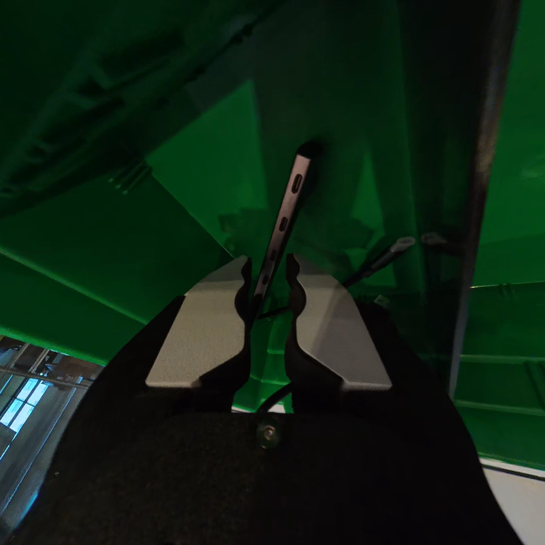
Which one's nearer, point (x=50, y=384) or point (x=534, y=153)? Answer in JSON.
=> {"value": "point (x=534, y=153)"}
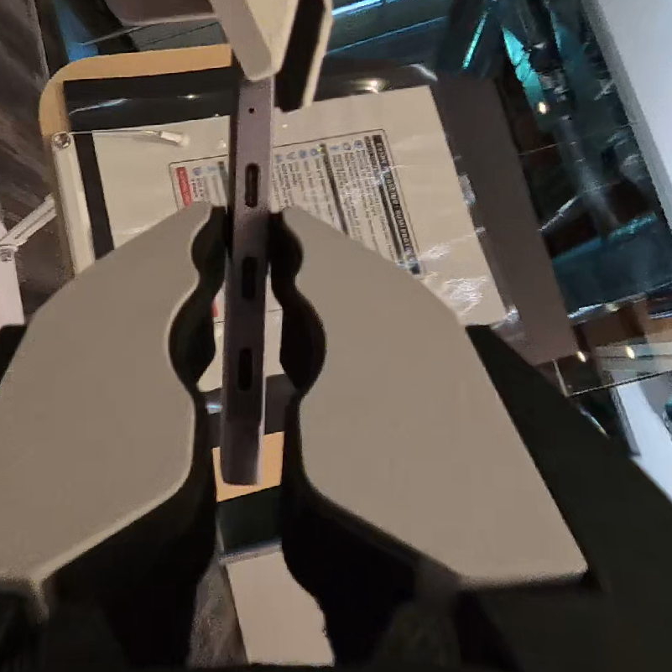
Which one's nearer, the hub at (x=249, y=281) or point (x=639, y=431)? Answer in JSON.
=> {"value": "hub at (x=249, y=281)"}
